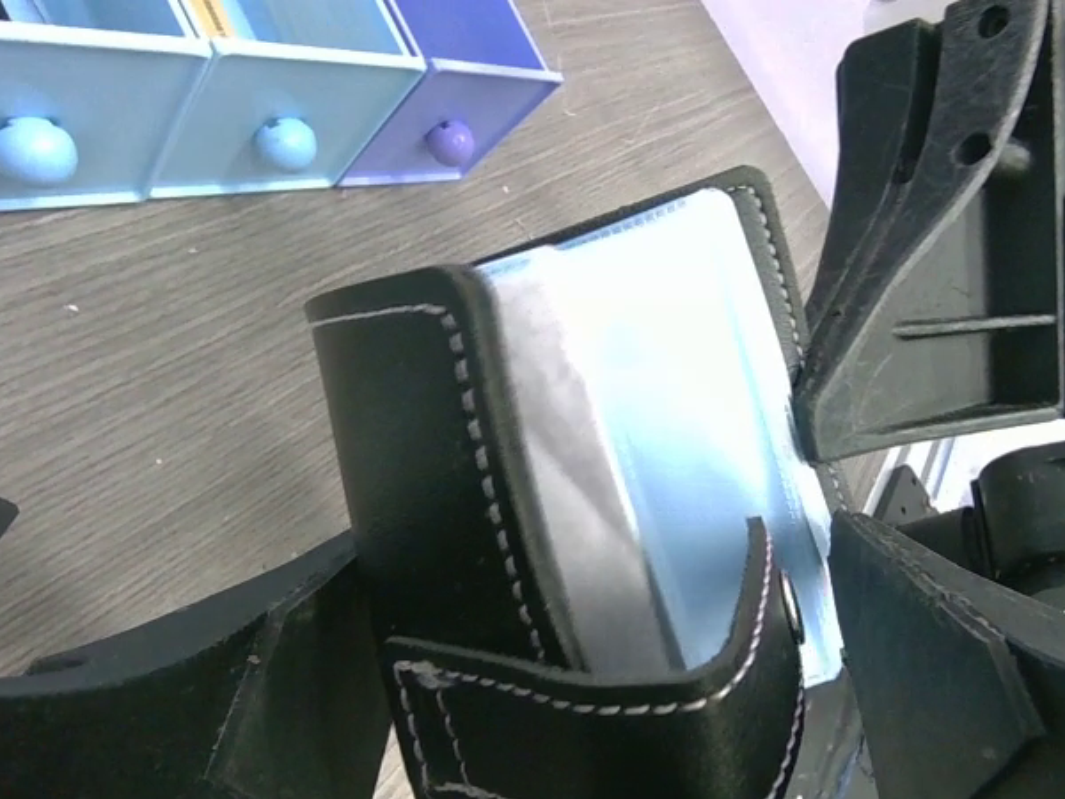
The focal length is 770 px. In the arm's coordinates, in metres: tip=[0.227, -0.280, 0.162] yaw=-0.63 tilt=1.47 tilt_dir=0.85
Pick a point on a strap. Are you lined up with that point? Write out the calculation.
Strap: pixel (631, 764)
Spot straight below the gripper: (314, 673)
Gap right in the picture ≈ -0.026 m (measured in the arm's xy plane; from this camera angle, the point appears right of the landing spot)
Gap up in the picture ≈ -0.050 m
Picture right, in the arm's axes = (cos(yaw), sin(yaw)) = (cos(-0.63), sin(-0.63)) = (0.808, -0.589)
Picture up, in the arm's axes = (-sin(yaw), cos(yaw)) = (0.589, 0.808)
Move = gap right * picture right + gap up * picture up = -0.026 * (0.808, -0.589) + (-0.050) * (0.589, 0.808) = (-0.050, -0.025) m
Target = tip + move = (0.227, -0.280) + (-0.050, -0.025) = (0.177, -0.305) m
Length of the move = sqrt((-0.050)^2 + (-0.025)^2) = 0.056 m
Lined up (within 0.02 m)? 0.056 >= 0.02, so no
